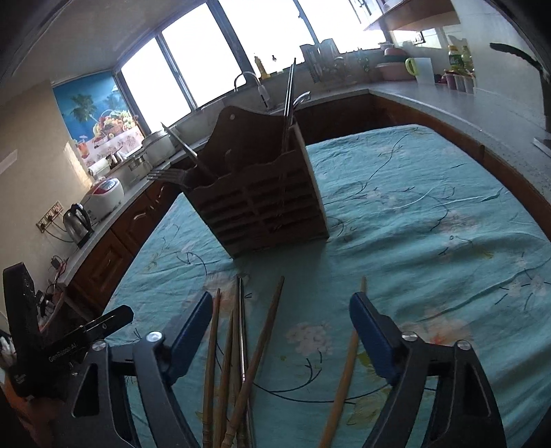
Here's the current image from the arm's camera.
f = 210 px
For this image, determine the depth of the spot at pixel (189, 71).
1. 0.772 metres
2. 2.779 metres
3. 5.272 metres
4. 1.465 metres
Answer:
4
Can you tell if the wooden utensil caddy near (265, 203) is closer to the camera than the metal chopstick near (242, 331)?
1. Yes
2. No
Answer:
2
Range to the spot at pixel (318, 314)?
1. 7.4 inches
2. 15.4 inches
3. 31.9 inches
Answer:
1
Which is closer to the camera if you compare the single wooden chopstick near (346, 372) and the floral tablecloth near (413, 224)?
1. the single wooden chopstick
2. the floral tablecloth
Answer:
1
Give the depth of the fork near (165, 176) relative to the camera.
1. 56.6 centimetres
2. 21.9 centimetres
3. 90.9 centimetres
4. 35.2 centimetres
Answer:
2
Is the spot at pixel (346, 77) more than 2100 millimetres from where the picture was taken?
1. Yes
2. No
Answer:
2
